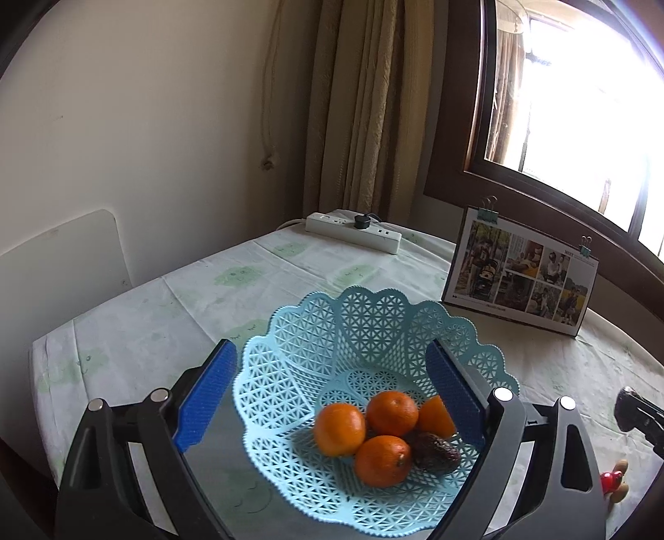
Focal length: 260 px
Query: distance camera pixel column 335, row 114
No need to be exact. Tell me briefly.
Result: 678 mm.
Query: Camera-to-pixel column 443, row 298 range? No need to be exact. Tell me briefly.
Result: Pixel column 443, row 298 sits about 344 mm away.
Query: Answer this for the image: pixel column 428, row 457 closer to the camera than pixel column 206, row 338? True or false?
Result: True
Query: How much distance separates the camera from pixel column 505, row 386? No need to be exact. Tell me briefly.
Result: Pixel column 505, row 386 sits about 158 mm away.
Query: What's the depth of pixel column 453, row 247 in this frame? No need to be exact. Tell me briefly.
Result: The depth is 500 mm.
